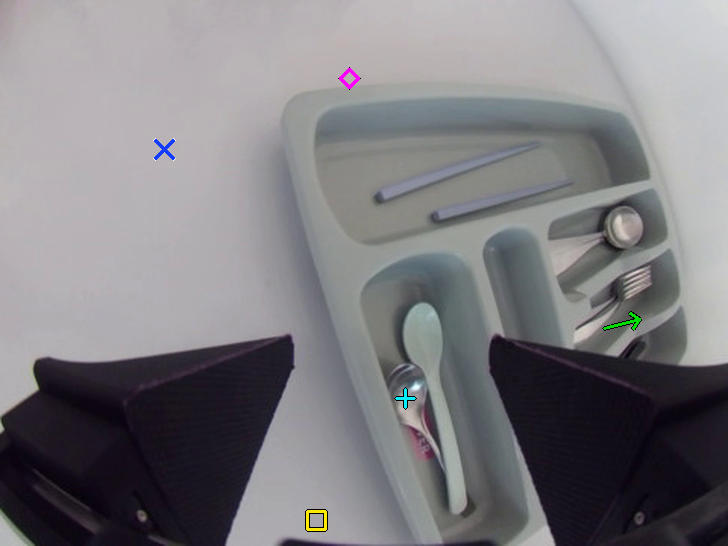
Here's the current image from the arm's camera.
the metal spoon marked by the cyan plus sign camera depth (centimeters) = 17
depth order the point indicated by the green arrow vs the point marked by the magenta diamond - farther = point indicated by the green arrow
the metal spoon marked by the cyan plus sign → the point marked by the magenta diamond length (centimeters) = 20
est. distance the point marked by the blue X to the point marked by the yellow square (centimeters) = 21
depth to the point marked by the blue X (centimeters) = 15
